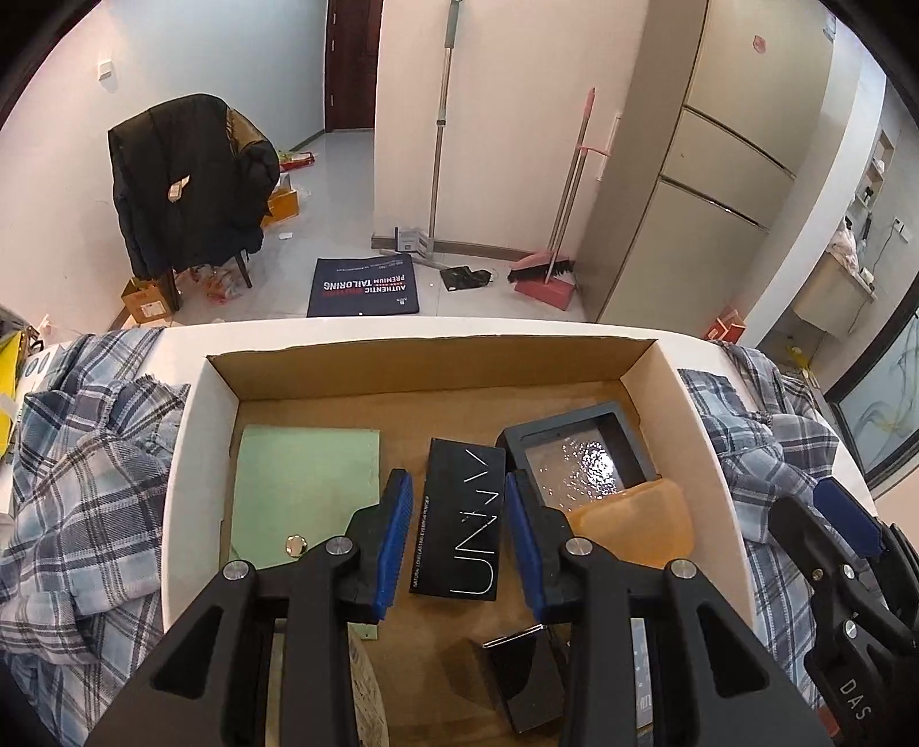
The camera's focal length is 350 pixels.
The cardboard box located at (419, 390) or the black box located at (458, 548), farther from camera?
The cardboard box is further away.

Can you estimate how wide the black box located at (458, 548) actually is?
3.2 cm, roughly.

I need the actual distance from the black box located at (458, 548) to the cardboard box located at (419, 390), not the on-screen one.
Roughly 8.3 cm in a straight line.

